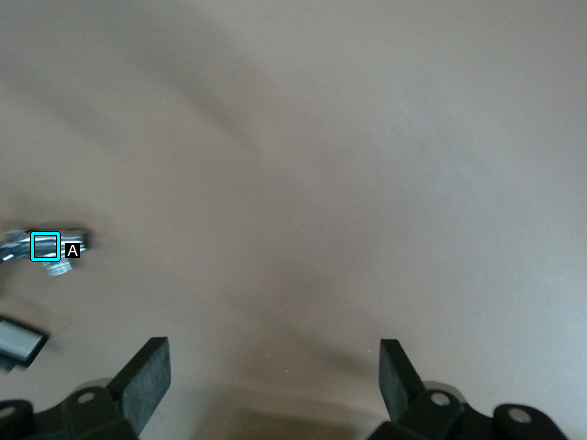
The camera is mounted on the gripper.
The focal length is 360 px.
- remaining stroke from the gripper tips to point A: 12.0 centimetres
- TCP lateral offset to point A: Left by 19.0 centimetres
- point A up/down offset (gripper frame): Up by 3.3 centimetres
